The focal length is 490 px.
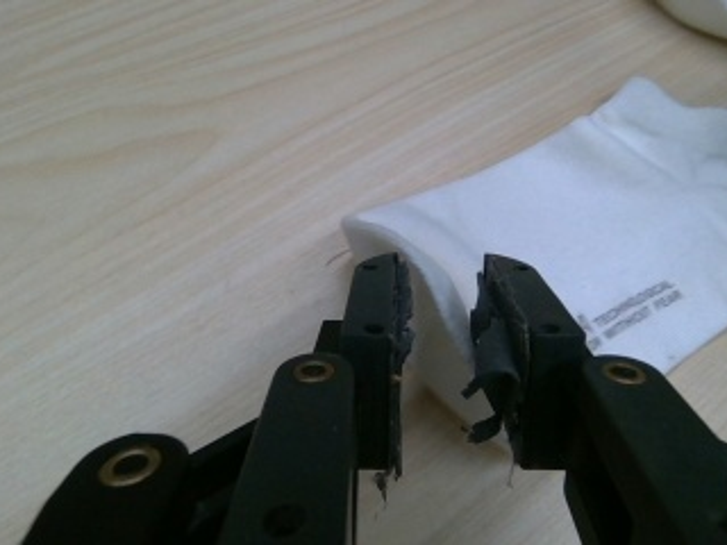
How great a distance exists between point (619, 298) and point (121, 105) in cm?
16.5

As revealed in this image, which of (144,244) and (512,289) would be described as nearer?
(512,289)

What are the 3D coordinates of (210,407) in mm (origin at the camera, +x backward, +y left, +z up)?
(-124, 37, -33)

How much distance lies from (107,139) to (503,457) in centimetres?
14.9

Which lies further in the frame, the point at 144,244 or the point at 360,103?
the point at 360,103

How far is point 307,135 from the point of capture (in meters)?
0.164

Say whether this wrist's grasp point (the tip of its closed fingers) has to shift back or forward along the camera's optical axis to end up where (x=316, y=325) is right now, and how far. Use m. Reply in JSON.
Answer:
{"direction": "forward", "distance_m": 0.022}

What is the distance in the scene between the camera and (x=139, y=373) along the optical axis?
0.127 m

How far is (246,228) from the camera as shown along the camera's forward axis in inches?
5.78

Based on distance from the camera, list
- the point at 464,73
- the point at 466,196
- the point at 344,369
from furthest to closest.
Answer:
the point at 464,73 → the point at 466,196 → the point at 344,369

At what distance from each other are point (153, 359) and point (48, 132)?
0.084m

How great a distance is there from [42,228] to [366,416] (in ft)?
0.391

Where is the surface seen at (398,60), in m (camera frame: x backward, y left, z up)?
(-0.183, -0.013, 0.079)

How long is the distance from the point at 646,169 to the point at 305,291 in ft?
0.403

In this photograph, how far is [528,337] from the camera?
7.2cm

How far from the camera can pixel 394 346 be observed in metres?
0.074

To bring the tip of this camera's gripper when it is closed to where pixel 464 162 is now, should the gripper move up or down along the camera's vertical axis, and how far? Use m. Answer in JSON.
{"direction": "up", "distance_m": 0.044}

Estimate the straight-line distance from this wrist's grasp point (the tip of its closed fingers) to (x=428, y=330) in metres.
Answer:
0.016

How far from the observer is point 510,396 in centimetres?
7.5

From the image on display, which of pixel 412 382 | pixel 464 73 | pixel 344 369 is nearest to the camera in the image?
pixel 344 369

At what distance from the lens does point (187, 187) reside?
0.500 feet

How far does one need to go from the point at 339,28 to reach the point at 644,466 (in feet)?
0.602

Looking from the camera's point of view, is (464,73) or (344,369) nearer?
(344,369)

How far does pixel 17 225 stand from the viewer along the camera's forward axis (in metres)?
0.144

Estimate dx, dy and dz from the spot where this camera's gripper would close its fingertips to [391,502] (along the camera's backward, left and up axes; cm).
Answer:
(-0.3, 1.1, -4.7)

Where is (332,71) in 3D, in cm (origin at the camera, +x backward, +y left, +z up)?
(-17.8, 1.1, 7.2)

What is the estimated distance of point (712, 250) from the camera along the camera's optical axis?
0.148 metres
